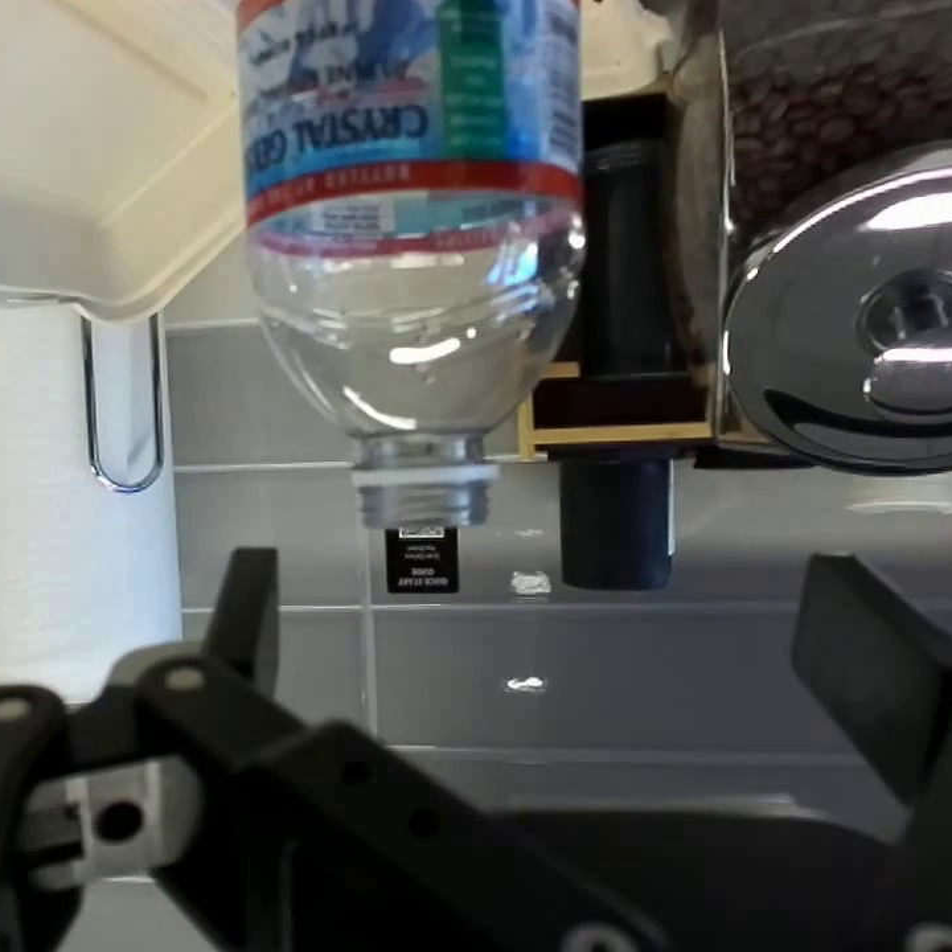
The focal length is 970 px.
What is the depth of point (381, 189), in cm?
15.8
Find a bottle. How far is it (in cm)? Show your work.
Position in the image: (410, 278)
Endpoints: (248, 266), (583, 258)
Size in the image = √((583 − 248)² + (266 − 258)²) = 335 px
True size ≈ 6.1 cm
Depth = focal length × true size ÷ size in the image = 970 × 6.1 ÷ 335 = 17.7 cm
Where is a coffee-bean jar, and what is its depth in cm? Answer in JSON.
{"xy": [942, 316], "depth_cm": 31.9}
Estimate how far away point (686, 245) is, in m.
0.386
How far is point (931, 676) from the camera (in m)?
0.125
